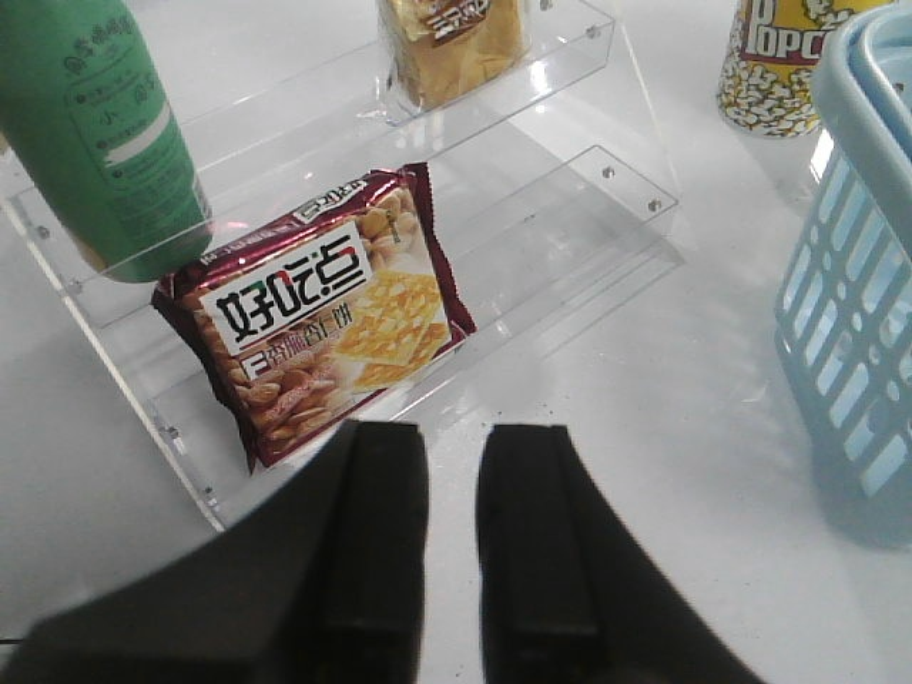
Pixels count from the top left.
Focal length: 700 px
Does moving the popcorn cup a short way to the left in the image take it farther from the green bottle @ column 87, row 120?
no
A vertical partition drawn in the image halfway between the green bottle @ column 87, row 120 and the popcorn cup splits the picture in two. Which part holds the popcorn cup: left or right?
right
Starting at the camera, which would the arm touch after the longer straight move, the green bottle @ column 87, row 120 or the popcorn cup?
the popcorn cup
